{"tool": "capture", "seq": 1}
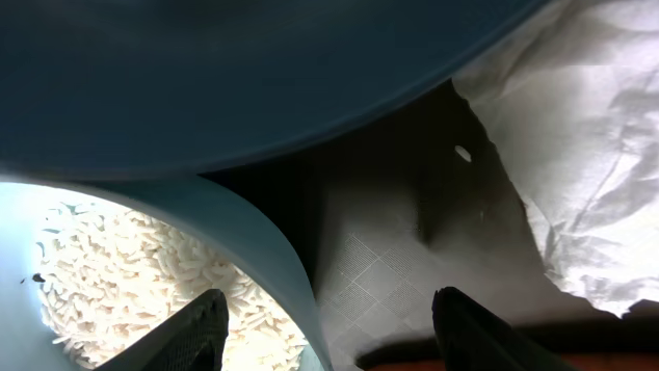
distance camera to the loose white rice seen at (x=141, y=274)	10.8 centimetres
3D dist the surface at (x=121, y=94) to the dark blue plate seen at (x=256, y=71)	2.8 centimetres
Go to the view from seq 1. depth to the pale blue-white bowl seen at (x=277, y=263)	7.9 centimetres
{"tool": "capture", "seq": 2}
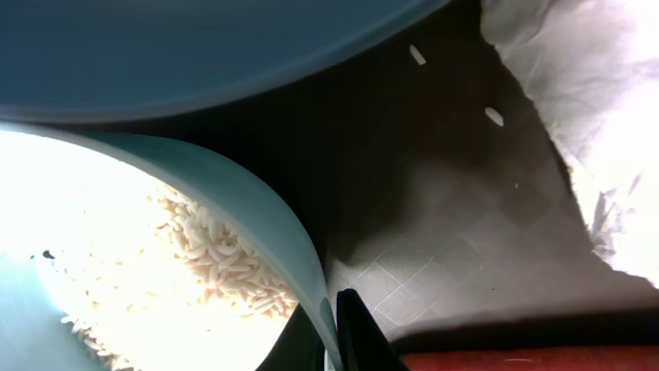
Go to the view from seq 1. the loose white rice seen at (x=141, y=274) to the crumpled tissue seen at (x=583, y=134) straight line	12.8 centimetres
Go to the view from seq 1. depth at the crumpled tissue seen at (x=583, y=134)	7.4 centimetres
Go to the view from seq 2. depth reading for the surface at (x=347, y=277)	11.1 centimetres
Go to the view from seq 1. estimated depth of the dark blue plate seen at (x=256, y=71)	7.1 centimetres
